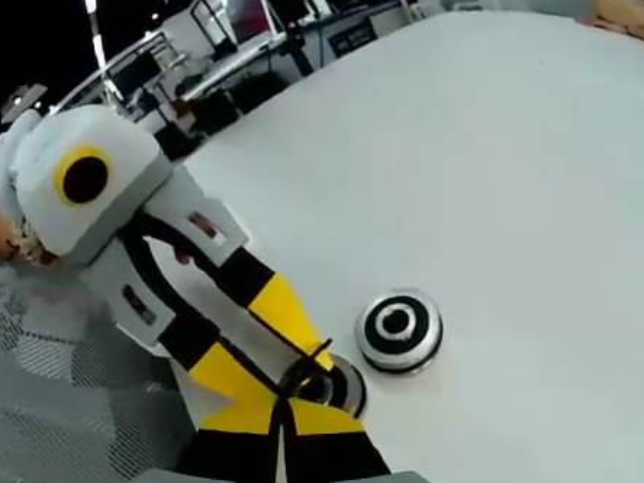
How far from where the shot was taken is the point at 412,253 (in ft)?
0.619

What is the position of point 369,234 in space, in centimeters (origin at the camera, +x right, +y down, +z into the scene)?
(3.3, -0.5, 21.5)

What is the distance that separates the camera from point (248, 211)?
0.988 ft

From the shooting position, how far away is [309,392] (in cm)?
12.8

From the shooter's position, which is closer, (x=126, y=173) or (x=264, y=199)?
(x=126, y=173)

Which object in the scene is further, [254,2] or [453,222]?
[254,2]

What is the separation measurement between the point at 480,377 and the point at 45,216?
0.212 m

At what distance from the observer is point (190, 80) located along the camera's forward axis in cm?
72.7

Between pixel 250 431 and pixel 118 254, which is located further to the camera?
pixel 118 254

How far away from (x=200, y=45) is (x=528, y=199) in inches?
225.32

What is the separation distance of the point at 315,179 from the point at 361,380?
206 millimetres

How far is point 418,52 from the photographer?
49.9 centimetres

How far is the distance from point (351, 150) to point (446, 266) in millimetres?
179

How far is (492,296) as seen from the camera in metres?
0.146

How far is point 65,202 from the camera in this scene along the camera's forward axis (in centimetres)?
9.9

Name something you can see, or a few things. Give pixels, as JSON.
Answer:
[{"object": "rubber ring", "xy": [305, 369]}]

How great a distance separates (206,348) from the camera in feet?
0.401

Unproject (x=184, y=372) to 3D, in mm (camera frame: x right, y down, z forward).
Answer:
(-93, 92, 184)
